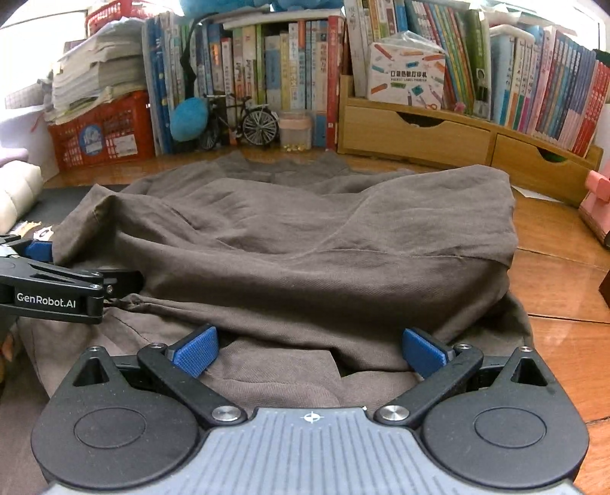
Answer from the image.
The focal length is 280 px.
<question>How far away from the viewer does the spot at pixel 493,82 sit? Roughly is fine.</question>
<answer>In camera coordinates, the spot at pixel 493,82 has a depth of 33 cm.</answer>
<question>Could you estimate how much farther the spot at pixel 316,26 is from the camera than the spot at pixel 303,383? Roughly is fine.</question>
<answer>With the spot at pixel 303,383 set to zero depth, the spot at pixel 316,26 sits at 22 cm.</answer>
<question>What distance separates the spot at pixel 144,63 from the camera? Roughly is fine.</question>
<answer>Measured from the camera, the spot at pixel 144,63 is 36 cm away.</answer>
<question>Compute the depth of the spot at pixel 225,373 in camera coordinates. Roughly is fine.</question>
<answer>By my estimate, the spot at pixel 225,373 is 12 cm from the camera.</answer>
<question>how far between the spot at pixel 316,26 and the spot at pixel 493,82
Roughly is fine.</question>
<answer>As the crow flies, the spot at pixel 316,26 to the spot at pixel 493,82 is 30 cm.</answer>
